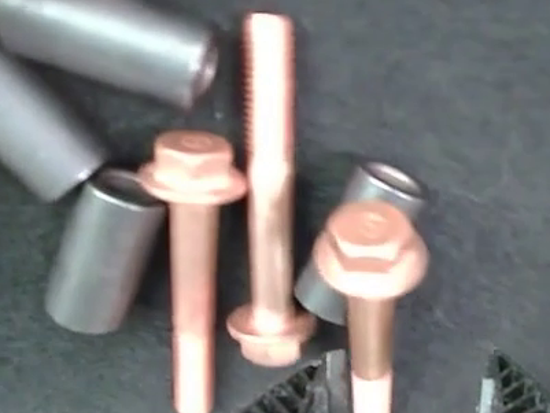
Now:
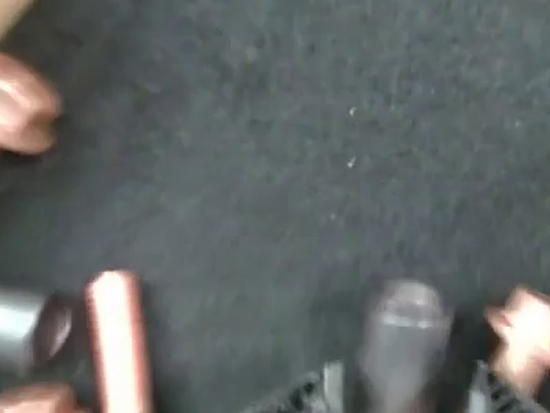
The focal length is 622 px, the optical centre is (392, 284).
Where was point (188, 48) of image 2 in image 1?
out of view
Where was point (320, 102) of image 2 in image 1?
out of view
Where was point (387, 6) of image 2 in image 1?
out of view
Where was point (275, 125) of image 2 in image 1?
out of view
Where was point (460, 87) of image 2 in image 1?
out of view
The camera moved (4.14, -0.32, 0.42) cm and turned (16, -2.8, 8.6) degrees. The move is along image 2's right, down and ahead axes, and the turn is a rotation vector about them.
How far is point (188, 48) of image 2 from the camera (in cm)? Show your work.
Match in image 1: out of view, so can't triangulate
Depth ≈ 11.7 cm
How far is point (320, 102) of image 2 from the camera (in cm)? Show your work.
Match in image 1: out of view, so can't triangulate
Depth ≈ 12.0 cm
